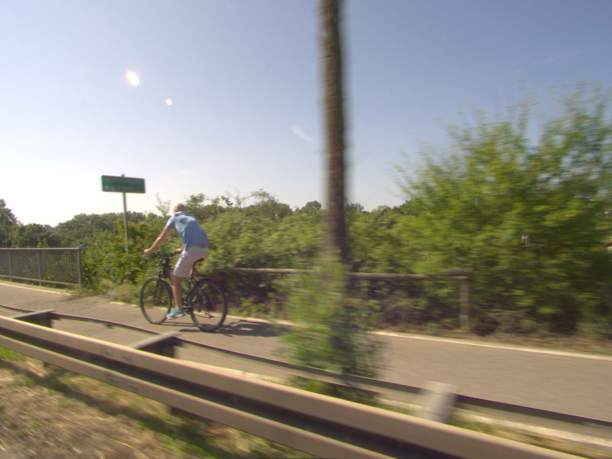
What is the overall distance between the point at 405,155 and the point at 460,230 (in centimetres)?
145

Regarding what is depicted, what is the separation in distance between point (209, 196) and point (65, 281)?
416 cm

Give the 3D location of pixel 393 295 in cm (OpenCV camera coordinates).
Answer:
(135, 97, 577)

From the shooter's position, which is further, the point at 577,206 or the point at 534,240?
the point at 534,240

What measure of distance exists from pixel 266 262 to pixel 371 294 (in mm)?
1950

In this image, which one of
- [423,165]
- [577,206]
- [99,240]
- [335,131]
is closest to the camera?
[335,131]

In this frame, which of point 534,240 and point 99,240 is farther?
point 99,240

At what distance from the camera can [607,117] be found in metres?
4.47

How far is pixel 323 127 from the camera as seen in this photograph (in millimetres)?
2437

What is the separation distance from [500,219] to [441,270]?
986mm

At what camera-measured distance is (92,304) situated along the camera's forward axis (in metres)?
7.19

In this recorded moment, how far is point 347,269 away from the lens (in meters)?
2.25

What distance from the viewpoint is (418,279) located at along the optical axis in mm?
4958

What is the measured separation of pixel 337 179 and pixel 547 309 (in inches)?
139

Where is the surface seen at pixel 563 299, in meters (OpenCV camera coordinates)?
(3.16, 0.82, 4.63)

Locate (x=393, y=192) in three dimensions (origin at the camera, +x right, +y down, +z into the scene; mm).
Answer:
(1263, -508, 5458)

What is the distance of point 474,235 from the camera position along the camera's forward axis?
16.5 ft

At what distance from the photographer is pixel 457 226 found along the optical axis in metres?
5.20

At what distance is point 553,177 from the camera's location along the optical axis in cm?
489

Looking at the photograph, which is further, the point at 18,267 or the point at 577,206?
the point at 18,267

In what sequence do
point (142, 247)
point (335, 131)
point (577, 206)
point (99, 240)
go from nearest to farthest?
point (335, 131)
point (577, 206)
point (142, 247)
point (99, 240)

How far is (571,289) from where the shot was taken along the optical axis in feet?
15.2

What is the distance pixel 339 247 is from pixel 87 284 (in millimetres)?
9480
